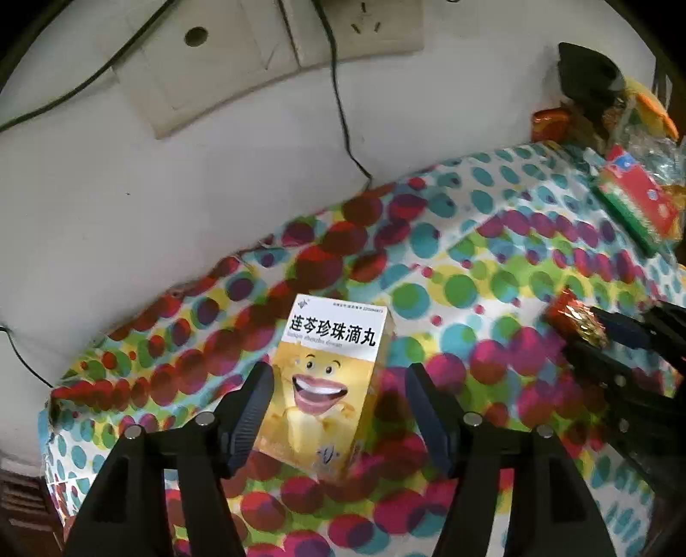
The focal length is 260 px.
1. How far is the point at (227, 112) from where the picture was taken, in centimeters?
Maybe 10.7 cm.
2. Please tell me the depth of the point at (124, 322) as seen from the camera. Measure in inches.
Close to 7.0 in.
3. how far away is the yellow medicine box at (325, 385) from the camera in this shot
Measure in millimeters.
The depth is 111 mm.
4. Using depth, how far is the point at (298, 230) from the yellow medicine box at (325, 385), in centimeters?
It comes to 12.2 cm.
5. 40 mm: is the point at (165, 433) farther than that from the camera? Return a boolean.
true
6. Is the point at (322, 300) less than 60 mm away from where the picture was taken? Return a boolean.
false
